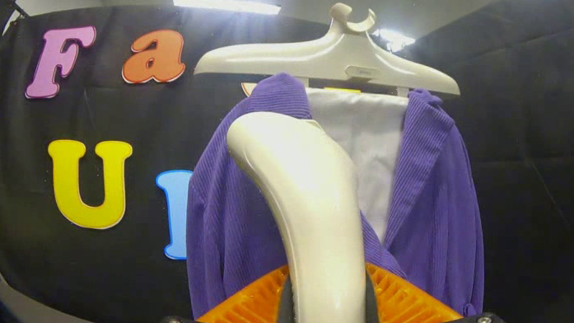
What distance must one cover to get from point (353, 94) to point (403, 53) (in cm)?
100.0

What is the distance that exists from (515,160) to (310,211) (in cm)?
74.3

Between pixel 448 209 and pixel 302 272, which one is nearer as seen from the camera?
pixel 302 272

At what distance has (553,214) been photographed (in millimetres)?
415

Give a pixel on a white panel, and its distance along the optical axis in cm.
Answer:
(370, 146), 29.5 cm

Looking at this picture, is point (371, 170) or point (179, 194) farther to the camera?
point (179, 194)

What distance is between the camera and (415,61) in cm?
97.8

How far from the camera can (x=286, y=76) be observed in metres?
0.287

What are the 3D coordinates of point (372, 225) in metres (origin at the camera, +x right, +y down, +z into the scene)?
(0.090, 0.080, 0.274)

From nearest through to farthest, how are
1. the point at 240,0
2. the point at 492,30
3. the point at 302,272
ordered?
the point at 302,272 < the point at 492,30 < the point at 240,0

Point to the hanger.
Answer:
(329, 57)

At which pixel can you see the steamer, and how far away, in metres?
(312, 228), 0.115 metres

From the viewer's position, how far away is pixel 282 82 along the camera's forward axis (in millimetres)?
281

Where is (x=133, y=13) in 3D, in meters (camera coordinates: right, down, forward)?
(-0.629, -0.627, 0.763)

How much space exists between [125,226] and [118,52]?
65.4cm

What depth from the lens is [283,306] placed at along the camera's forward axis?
97 millimetres

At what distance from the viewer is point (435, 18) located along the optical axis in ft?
7.070

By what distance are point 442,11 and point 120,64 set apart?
280.5cm

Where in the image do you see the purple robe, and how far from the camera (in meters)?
(431,212), 0.279 meters

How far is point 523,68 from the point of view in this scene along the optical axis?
505mm

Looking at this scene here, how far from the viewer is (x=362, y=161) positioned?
290 millimetres
